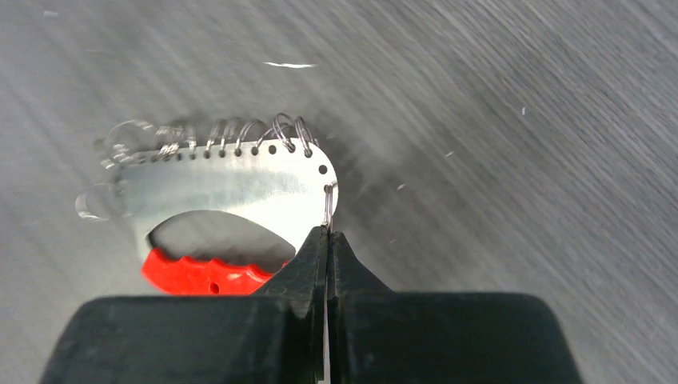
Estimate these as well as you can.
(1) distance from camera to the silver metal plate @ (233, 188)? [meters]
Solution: around 0.183 meters
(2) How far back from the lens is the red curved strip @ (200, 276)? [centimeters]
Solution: around 18.8 centimeters
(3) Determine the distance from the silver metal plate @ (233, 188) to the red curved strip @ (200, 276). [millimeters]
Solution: around 52 millimeters
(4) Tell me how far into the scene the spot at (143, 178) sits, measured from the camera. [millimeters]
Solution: around 197 millimeters
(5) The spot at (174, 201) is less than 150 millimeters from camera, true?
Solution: no
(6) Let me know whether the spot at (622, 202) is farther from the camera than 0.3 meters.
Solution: no
